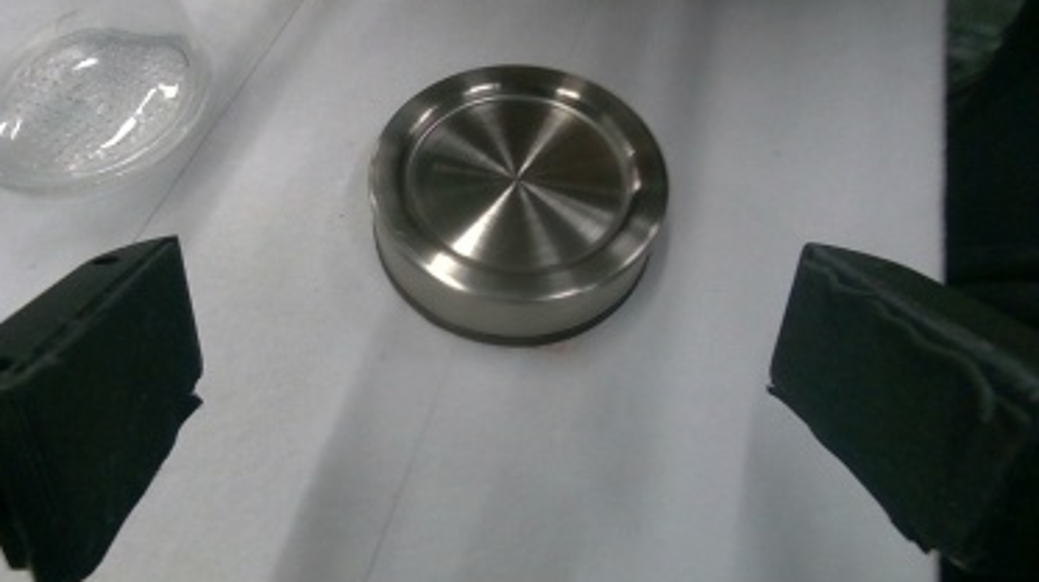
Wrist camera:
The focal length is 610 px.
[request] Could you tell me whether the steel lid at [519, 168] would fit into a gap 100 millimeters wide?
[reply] Yes.
